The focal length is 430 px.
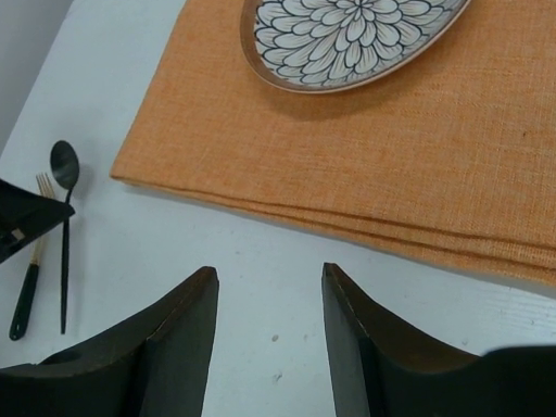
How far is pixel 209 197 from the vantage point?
366 mm

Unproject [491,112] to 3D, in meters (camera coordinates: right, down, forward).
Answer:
(0.139, -0.062, 0.276)

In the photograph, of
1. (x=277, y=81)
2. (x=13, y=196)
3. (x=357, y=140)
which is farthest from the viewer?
(x=13, y=196)

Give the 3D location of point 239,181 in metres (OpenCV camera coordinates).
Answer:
(-0.031, -0.021, 0.352)

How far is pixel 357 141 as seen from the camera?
12.40 inches

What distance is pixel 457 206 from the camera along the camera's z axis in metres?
0.259

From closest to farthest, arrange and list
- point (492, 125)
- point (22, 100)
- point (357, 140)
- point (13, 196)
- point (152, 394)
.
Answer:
1. point (152, 394)
2. point (492, 125)
3. point (357, 140)
4. point (13, 196)
5. point (22, 100)

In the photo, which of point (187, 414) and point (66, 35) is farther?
point (66, 35)

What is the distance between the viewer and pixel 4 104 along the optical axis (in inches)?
27.12

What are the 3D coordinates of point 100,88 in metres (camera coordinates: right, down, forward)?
(-0.227, -0.153, 0.554)

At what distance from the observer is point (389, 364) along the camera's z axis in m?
0.064

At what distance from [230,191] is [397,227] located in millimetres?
140

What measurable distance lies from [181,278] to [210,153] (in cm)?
11.2

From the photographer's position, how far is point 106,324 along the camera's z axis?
15.71 inches

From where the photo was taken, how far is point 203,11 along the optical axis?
46.3 cm

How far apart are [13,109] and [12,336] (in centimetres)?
41.7

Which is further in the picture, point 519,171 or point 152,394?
point 519,171

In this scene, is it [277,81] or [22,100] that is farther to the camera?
[22,100]

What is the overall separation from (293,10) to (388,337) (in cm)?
37.7

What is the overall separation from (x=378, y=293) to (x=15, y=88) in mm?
691

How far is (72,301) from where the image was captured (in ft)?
1.427

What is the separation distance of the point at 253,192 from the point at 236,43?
0.588 feet

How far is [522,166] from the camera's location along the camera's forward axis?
9.97 inches
